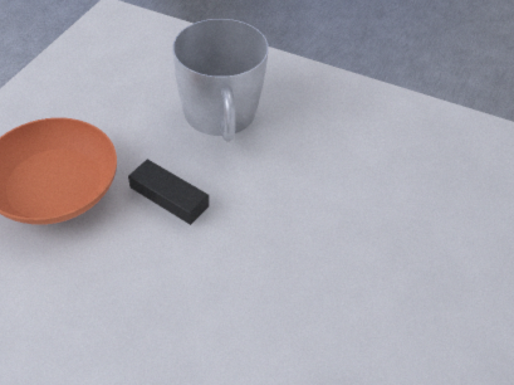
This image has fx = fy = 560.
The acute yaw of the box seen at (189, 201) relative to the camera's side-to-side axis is 34 degrees.
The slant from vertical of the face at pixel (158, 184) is 89 degrees.
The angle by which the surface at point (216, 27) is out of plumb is 1 degree.
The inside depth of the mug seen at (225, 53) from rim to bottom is 2.9 inches.
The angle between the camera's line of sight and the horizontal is 50 degrees.
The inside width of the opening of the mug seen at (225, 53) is 3.3 inches.
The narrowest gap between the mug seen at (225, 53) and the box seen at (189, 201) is 2.1 inches.
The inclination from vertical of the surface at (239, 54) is 5 degrees.
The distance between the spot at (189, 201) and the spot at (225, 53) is 7.0 inches.
